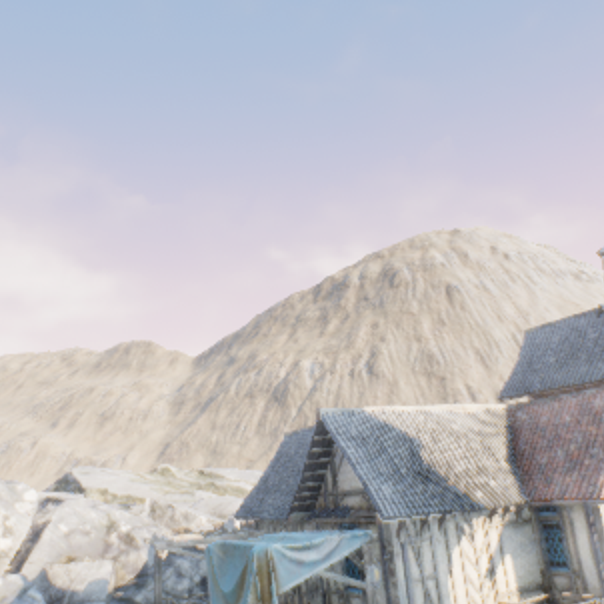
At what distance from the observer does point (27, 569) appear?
980 inches

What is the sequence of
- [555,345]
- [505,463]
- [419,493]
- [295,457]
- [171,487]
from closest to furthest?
[419,493]
[505,463]
[295,457]
[555,345]
[171,487]

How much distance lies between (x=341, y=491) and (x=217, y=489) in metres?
23.2

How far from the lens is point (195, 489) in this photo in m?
41.0

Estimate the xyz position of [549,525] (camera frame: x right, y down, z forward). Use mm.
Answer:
(7096, 6358, 18732)

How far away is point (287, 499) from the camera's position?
74.6 ft

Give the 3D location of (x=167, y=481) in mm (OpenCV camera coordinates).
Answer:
(-8593, 11338, 41600)

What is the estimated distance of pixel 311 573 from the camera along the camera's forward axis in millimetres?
15903

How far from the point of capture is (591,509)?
17667 millimetres

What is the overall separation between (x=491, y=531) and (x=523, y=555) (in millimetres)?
1326

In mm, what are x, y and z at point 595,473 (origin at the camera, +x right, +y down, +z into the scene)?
(7971, 4612, 17658)

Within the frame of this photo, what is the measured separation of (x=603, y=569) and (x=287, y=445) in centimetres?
1243

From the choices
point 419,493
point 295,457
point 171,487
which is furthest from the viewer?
point 171,487

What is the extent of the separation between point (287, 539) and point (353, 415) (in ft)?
13.5

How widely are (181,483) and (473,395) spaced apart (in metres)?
47.4

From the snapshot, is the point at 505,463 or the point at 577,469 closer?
the point at 577,469

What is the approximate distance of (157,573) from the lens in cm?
2363

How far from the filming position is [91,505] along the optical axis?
29468 millimetres

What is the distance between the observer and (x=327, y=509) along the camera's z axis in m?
19.9

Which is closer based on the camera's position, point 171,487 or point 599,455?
point 599,455

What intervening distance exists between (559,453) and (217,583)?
1050 centimetres

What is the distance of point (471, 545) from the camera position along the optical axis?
18.0 metres

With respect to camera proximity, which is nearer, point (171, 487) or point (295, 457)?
point (295, 457)
